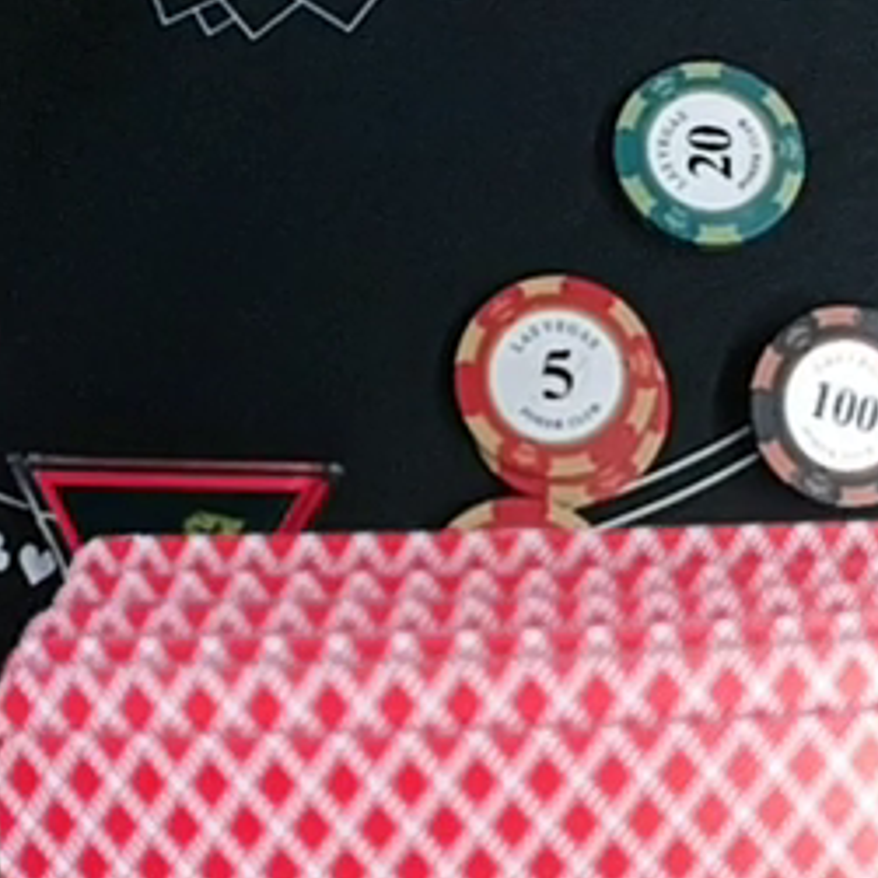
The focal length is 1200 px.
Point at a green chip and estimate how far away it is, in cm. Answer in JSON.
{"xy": [708, 159], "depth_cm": 24.0}
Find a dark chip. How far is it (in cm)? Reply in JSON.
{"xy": [851, 404], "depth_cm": 22.9}
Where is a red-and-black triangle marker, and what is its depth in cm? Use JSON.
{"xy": [180, 505], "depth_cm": 23.7}
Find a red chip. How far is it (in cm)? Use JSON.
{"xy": [557, 376], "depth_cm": 23.5}
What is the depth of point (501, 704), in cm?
6.6
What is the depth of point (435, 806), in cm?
6.6
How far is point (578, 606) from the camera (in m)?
0.072
